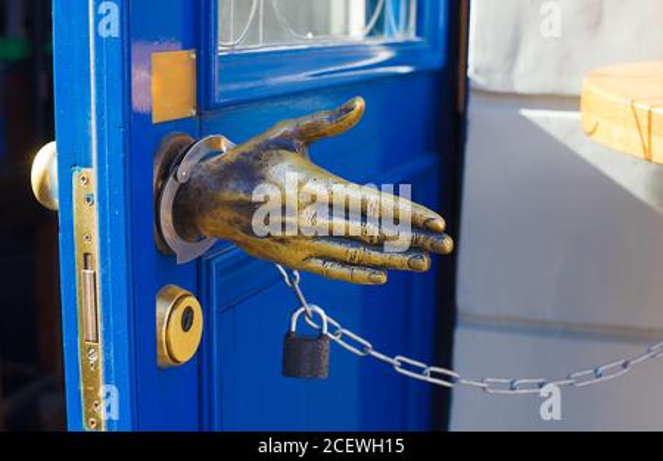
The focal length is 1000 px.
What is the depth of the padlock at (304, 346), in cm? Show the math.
Edge pixels: (309, 304), (308, 378)
Real size: about 8.5 cm
Apparent size = sqrt((309 - 308)^2 + (378 - 304)^2) = 74 px
Depth = focal length * real size / apparent size = 1000 * 8.5 / 74 = 114.9 cm
